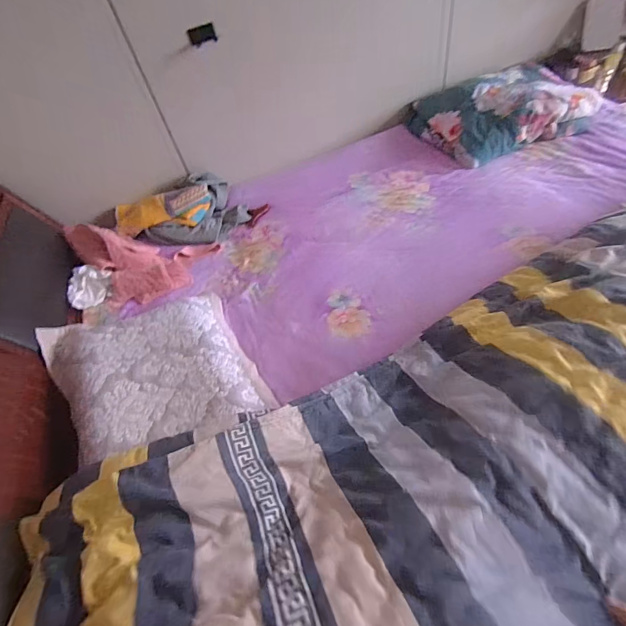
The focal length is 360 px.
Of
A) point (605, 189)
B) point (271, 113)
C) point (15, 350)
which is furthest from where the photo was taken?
point (271, 113)

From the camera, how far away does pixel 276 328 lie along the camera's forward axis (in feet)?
3.42

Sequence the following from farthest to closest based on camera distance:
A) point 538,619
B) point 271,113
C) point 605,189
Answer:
point 271,113
point 605,189
point 538,619

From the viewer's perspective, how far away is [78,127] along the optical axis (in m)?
1.35

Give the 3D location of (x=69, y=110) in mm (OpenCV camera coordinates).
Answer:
(-877, -730, 1308)

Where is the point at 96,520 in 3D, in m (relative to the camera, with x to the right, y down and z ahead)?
(-0.361, 0.346, 0.604)

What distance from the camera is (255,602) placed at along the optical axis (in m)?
0.47

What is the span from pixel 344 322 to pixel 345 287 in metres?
0.13

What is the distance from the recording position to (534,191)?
1189 millimetres

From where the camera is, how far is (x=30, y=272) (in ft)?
3.81

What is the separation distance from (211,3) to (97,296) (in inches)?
39.16

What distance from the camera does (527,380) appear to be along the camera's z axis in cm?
67.4

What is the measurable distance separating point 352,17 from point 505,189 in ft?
2.87

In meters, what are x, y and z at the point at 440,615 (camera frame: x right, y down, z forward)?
(0.153, 0.362, 0.435)

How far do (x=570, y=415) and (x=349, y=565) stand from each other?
433 millimetres

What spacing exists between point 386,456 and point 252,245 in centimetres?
89.1

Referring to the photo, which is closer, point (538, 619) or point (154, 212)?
point (538, 619)

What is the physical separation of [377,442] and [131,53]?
1.37m

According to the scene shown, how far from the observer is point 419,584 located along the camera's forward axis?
462mm

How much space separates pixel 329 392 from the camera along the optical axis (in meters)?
0.79

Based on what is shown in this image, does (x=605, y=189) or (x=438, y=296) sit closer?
(x=438, y=296)

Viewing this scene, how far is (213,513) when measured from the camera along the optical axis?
616 mm

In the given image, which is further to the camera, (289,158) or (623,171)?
(289,158)
